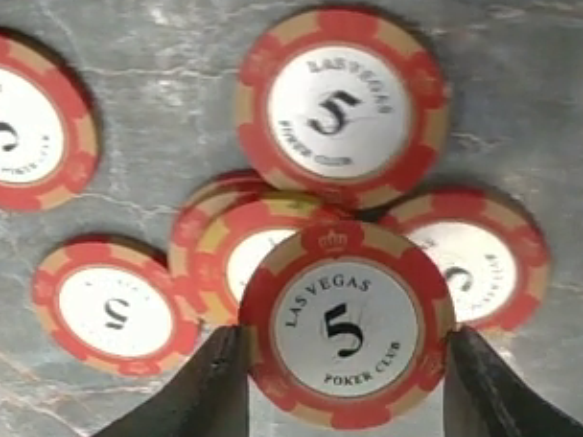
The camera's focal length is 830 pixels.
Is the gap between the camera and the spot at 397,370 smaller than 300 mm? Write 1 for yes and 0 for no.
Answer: 1
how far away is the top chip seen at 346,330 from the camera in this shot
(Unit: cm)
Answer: It's roughly 14.5 cm from the lens.
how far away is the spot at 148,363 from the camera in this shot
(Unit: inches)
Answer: Somewhere near 7.9 in.
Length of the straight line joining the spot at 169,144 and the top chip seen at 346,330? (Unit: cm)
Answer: About 5.5 cm apart.
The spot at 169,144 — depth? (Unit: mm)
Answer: 171 mm.
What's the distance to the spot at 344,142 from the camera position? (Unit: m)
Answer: Roughly 0.158 m from the viewpoint.
